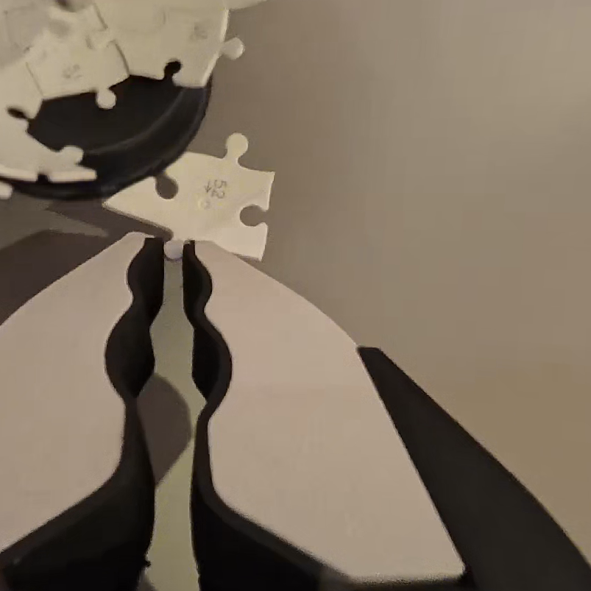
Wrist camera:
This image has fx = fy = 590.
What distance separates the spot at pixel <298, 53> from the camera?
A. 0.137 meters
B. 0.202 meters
B.
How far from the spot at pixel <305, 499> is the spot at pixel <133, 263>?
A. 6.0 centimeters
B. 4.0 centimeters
A.
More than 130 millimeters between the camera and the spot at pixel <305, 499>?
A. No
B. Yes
A.
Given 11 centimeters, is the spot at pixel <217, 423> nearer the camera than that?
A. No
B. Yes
B.
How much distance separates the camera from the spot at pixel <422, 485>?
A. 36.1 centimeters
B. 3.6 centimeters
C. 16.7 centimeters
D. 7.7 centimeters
D.
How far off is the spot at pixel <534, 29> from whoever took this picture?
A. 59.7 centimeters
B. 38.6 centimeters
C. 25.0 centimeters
C.
